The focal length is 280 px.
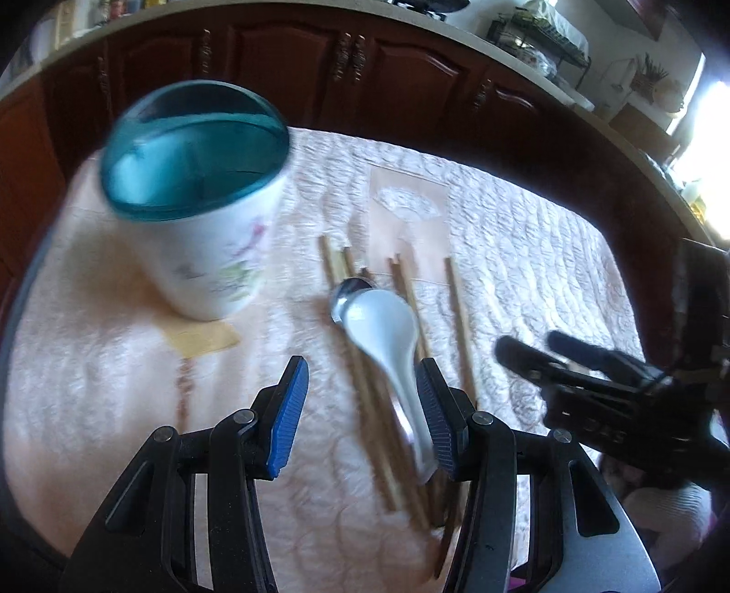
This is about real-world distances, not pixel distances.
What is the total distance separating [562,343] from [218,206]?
25.1 cm

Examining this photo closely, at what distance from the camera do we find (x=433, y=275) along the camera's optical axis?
0.879 ft

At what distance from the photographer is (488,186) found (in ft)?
1.055

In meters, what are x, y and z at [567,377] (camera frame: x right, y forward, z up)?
(0.103, 0.108, -0.039)

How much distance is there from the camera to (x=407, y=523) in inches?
5.60

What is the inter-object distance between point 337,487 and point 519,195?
40.6 cm

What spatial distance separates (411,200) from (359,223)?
0.072 meters

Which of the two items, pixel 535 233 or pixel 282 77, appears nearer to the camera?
pixel 535 233

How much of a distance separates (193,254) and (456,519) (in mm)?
231

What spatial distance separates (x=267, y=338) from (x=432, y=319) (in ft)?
0.456

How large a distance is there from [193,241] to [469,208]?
30.2cm

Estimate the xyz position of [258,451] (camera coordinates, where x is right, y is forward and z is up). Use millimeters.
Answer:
(-29, 68, -43)

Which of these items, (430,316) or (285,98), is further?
(285,98)

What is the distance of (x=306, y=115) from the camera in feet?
2.334

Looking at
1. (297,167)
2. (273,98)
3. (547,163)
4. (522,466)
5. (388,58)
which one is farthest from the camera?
(547,163)

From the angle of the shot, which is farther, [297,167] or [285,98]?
[285,98]

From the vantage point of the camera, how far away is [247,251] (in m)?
0.150

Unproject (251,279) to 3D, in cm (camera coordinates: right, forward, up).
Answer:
(-7.5, 18.3, 1.3)

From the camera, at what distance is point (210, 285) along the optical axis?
15.3 cm

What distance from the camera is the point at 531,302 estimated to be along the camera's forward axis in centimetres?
29.2

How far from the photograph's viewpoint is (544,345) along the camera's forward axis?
25.9 cm

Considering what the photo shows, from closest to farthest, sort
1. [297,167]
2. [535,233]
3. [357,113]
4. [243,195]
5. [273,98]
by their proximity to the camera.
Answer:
1. [243,195]
2. [297,167]
3. [535,233]
4. [273,98]
5. [357,113]

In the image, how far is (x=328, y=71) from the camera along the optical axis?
1.952ft
